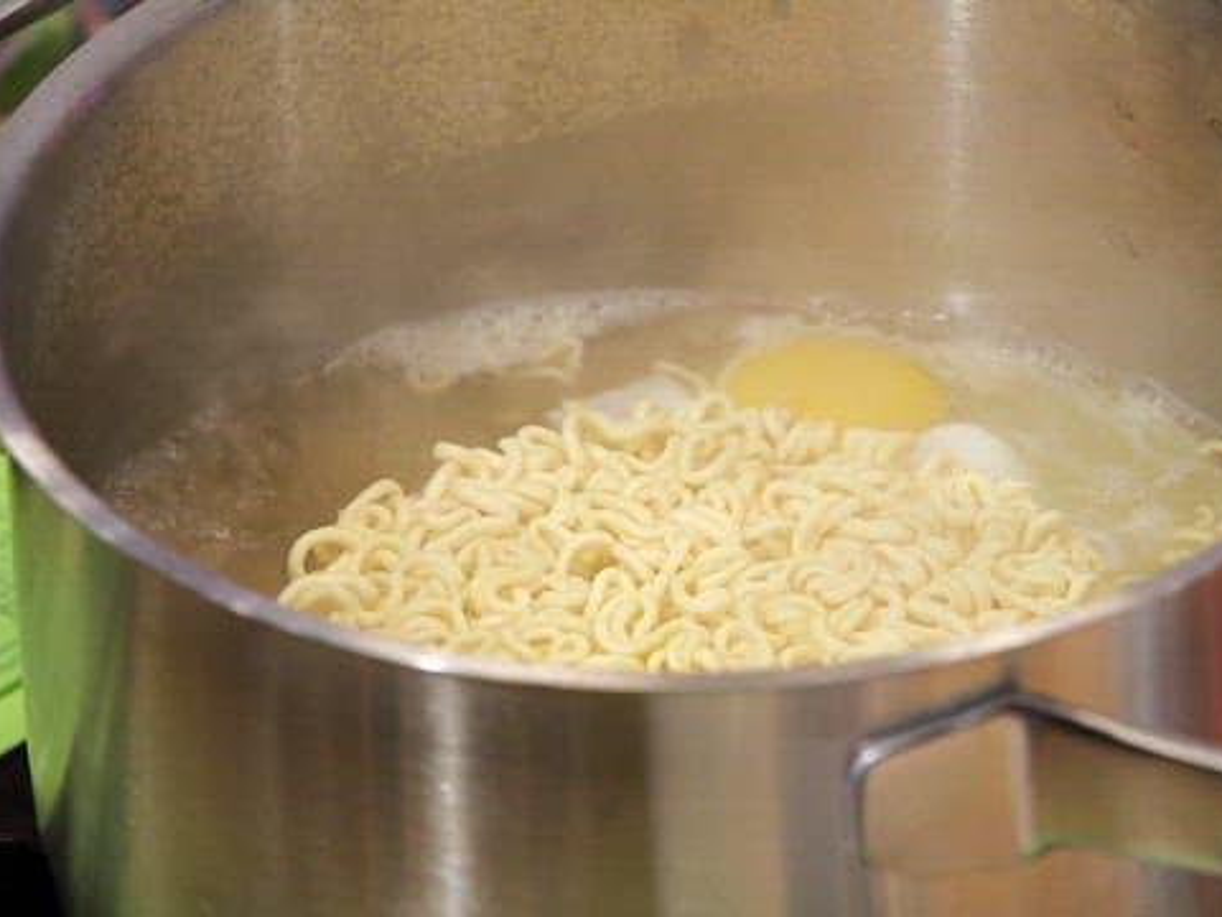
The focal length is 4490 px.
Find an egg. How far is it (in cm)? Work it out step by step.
Location: (838, 383)
Edge pixels: (726, 368), (945, 396)
Size in the image = sqrt((945 - 726)**2 + (396 - 368)**2) = 221 px
True size ~ 3.6 cm
Depth = focal length * true size / size in the image = 4490 * 3.6 / 221 = 73.1 cm
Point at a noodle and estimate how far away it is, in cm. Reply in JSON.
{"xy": [706, 546], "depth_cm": 67.5}
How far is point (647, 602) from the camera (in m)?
0.66
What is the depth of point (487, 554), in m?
0.68
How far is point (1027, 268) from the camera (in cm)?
74.1
